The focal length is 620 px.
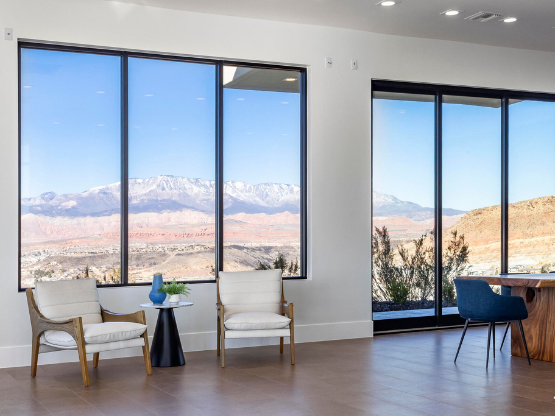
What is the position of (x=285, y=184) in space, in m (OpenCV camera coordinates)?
(0.10, -0.29, 7.63)

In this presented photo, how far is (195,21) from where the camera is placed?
23.3 feet

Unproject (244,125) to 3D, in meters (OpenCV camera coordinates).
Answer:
(-0.39, -0.99, 7.45)

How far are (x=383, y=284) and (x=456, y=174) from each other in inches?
73.9

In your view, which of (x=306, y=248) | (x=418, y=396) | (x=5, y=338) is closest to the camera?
(x=418, y=396)

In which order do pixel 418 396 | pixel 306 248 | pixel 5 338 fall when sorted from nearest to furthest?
pixel 418 396
pixel 5 338
pixel 306 248

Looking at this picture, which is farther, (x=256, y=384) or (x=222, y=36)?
(x=222, y=36)

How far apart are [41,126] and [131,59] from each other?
1229 mm

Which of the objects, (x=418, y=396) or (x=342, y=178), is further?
(x=342, y=178)

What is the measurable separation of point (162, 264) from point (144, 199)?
2.50 feet

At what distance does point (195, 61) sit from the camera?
7187 millimetres

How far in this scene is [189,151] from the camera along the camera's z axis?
7162 millimetres

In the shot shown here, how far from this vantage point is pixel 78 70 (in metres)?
6.67

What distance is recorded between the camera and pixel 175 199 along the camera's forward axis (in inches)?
279

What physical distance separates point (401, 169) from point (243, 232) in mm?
2371

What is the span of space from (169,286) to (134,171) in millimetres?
1495

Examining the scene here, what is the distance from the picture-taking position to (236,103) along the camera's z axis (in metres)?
7.40

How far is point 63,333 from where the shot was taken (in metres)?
5.48

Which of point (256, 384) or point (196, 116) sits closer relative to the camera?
point (256, 384)

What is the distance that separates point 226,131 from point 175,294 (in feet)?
7.05

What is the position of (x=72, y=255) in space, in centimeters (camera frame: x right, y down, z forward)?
(-218, 51, 661)

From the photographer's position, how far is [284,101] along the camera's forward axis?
765 cm

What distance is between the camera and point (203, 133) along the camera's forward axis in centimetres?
722
